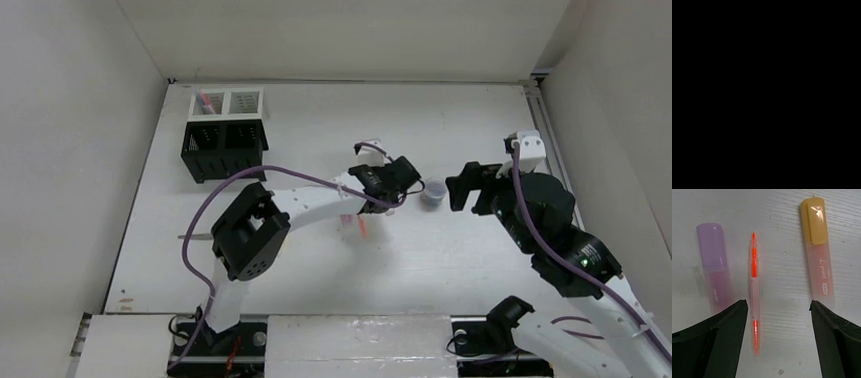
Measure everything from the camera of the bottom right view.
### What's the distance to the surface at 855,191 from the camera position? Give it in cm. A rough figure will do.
Its depth is about 17 cm.

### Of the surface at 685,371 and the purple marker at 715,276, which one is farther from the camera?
The purple marker at 715,276, I'd say.

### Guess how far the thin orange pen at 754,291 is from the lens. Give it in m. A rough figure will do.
The depth is 0.19 m.

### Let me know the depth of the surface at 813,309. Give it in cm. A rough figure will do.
Close to 14 cm.

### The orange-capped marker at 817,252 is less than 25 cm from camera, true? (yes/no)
yes

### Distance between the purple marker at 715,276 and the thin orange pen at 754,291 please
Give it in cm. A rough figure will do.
Straight line: 4 cm.

